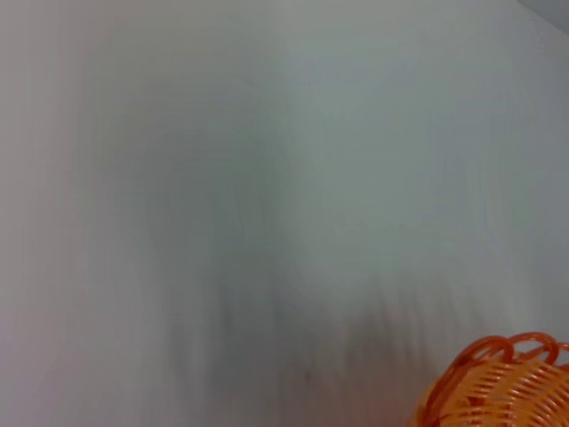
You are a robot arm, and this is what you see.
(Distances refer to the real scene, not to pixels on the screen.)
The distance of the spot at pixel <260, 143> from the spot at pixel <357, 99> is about 3.3 in.
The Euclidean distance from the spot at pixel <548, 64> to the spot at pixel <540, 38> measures 1.2 in.
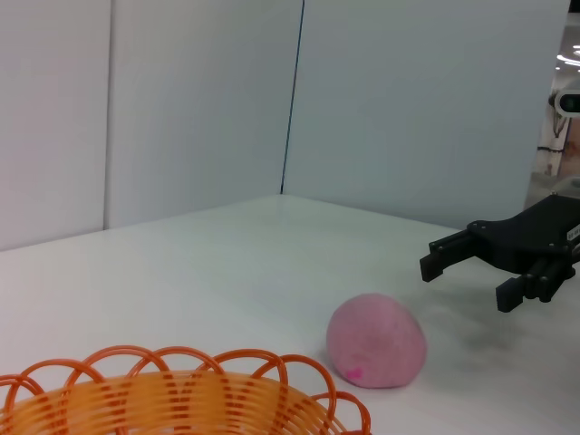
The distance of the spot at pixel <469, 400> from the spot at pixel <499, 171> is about 19.6 in.
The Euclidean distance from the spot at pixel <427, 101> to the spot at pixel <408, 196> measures 5.6 in.
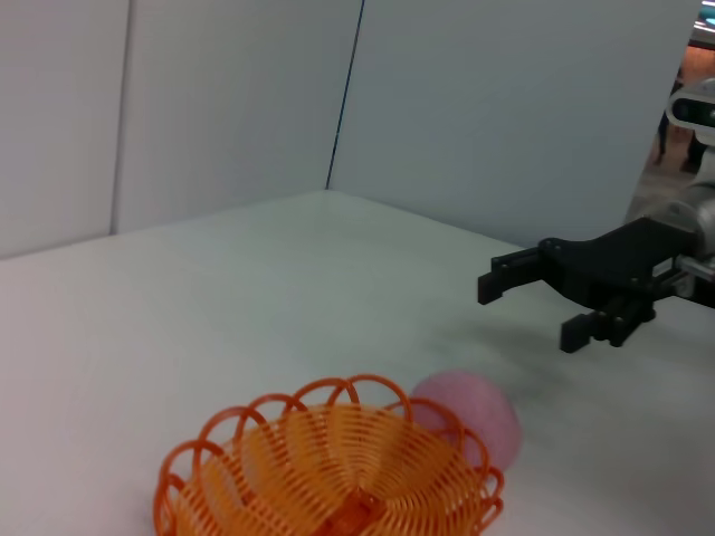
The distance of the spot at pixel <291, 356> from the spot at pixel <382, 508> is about 6.8 in.
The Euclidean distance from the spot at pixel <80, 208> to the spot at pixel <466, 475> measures 15.6 in.
